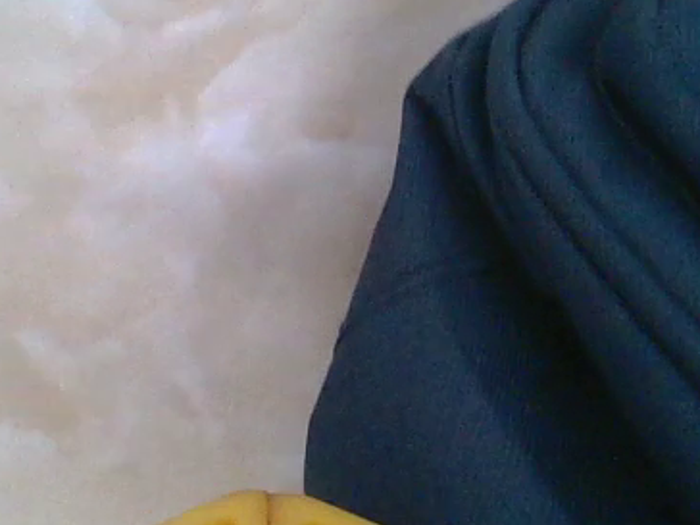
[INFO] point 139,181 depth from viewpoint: 153 millimetres.
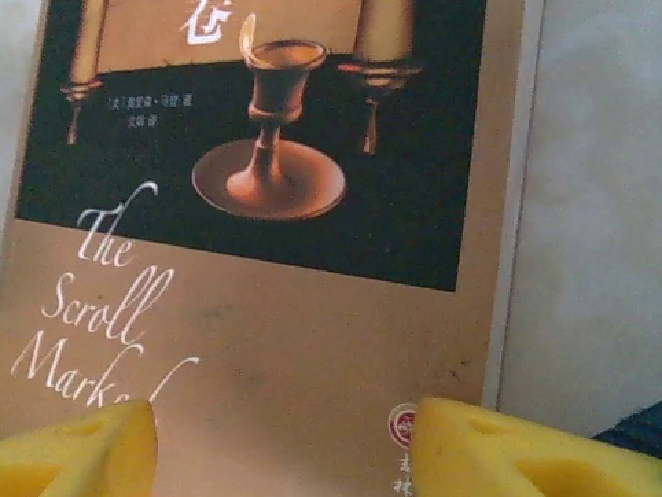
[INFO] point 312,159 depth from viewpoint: 111 millimetres.
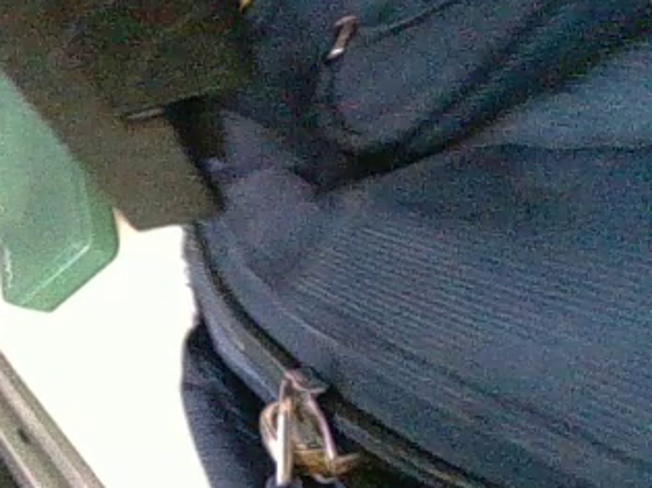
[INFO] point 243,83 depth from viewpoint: 64 millimetres.
